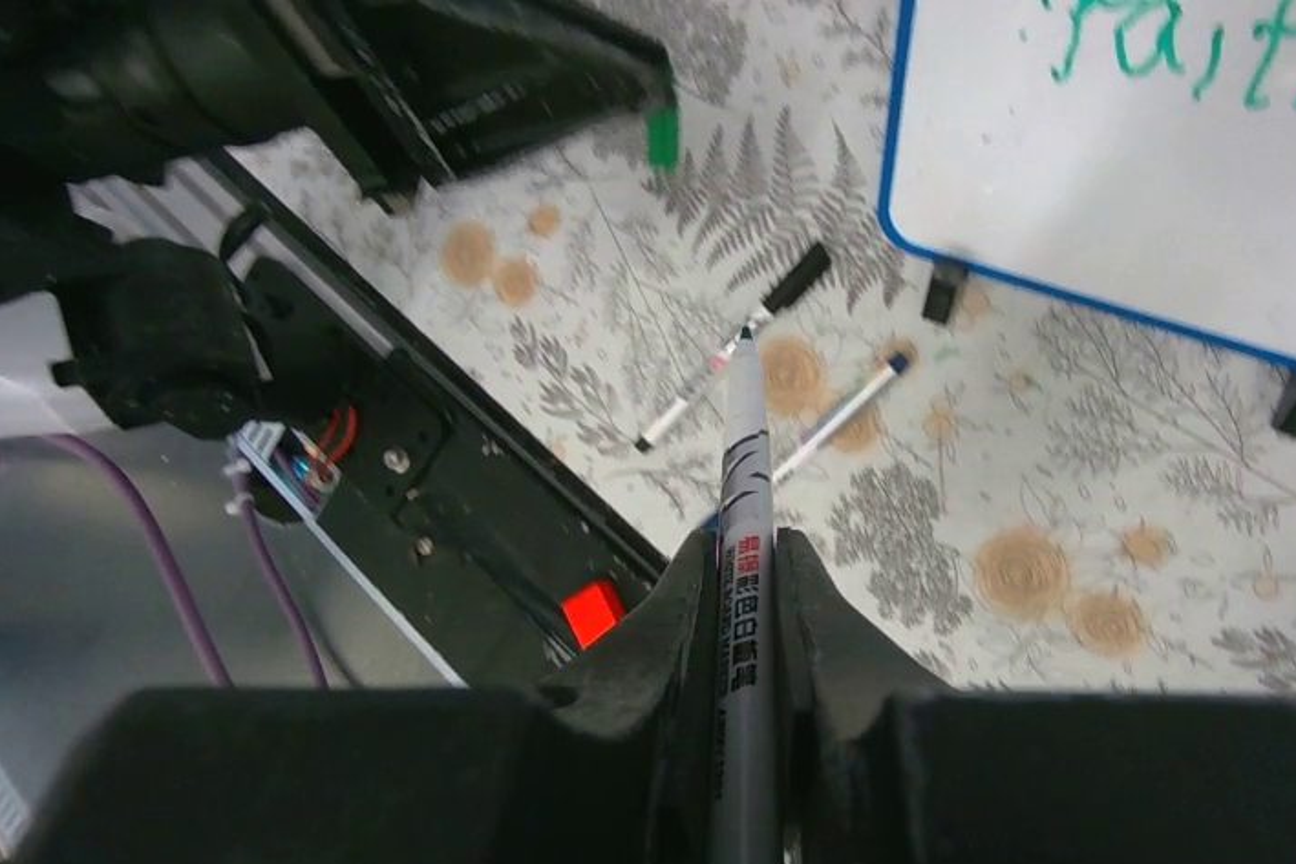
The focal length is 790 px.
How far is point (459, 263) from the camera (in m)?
0.47
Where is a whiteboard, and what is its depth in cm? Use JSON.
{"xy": [1117, 168], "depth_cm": 29.1}
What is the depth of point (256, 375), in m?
0.41
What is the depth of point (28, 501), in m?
0.60
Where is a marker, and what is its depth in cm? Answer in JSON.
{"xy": [810, 265], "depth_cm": 39.1}
